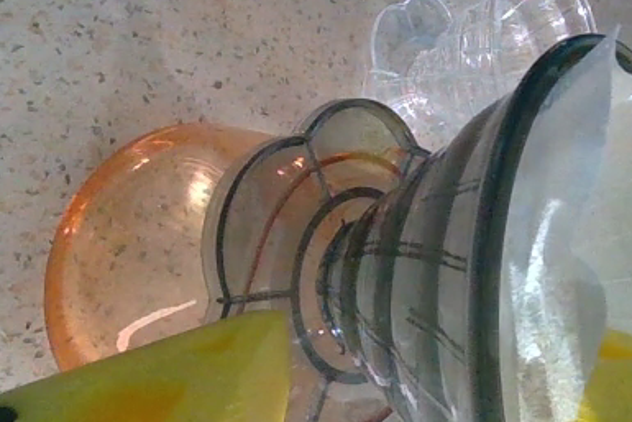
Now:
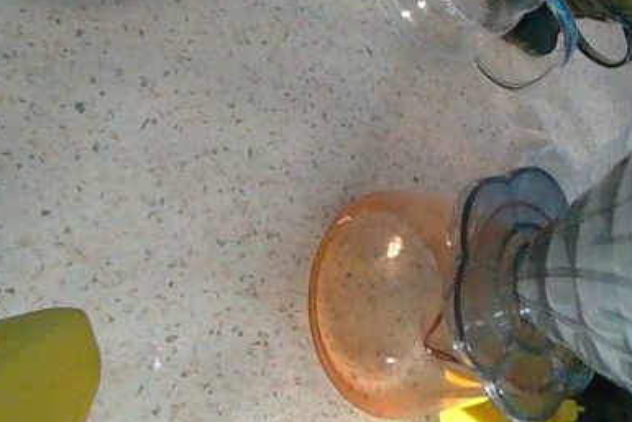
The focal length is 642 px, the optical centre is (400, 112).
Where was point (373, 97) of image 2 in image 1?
out of view
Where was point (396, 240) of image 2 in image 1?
[200, 178]
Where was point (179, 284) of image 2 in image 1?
out of view
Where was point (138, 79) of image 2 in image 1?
out of view
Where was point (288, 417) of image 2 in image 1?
out of view
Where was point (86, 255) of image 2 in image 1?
out of view
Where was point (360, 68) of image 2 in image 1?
out of view
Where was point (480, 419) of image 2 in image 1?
hidden
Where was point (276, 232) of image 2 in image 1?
out of view
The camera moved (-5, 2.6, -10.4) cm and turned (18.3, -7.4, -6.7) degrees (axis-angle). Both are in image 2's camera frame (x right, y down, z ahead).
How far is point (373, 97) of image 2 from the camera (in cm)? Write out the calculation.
In image 1: out of view, so can't triangulate
Depth ~ 34.3 cm
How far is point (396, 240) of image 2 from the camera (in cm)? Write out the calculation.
In image 1: (200, 178)
Lens distortion: small
Corrected for the turn = (200, 178) rotated by (-18.3, 7.4, 6.7) degrees = (257, 372)
Shift in x = 257 - 396 = -139 px
Pixels from centre = 257 - 400 = -143 px
Depth = (focal length * move right - pixels from centre * move ahead) / shift = (642 * (-5) - (-143) * (-10.4)) / (-139) = (-3210 - 1487.2) / (-139) = -4697.2 / (-139) = 33.8 cm
